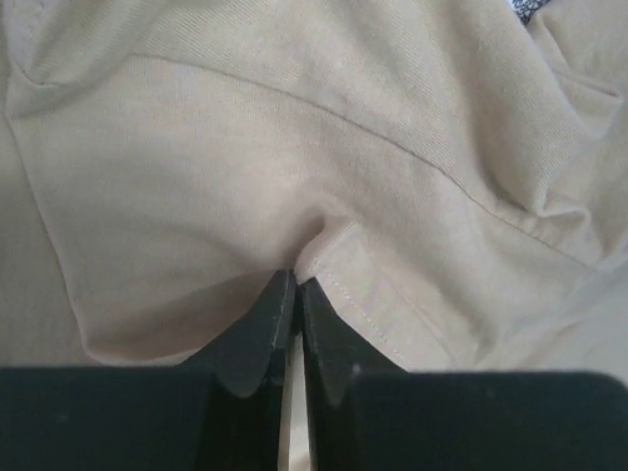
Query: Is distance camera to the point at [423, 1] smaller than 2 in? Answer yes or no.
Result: no
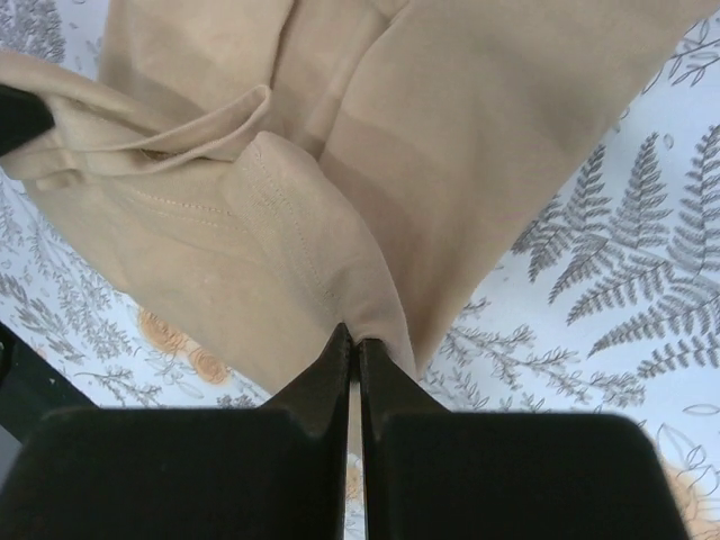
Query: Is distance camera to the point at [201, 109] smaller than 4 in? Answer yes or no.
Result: no
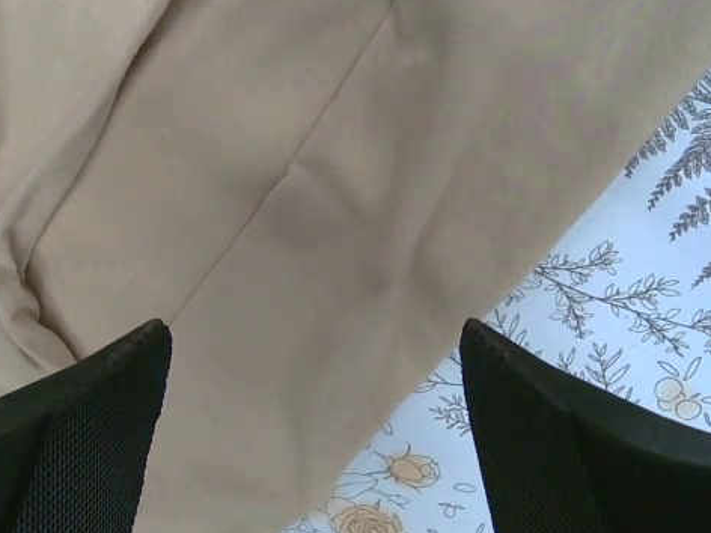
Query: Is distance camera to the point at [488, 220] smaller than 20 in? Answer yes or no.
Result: yes
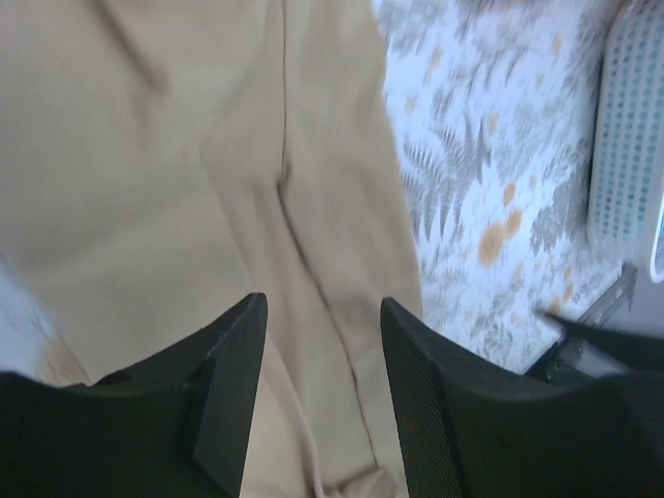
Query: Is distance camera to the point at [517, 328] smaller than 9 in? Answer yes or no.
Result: no
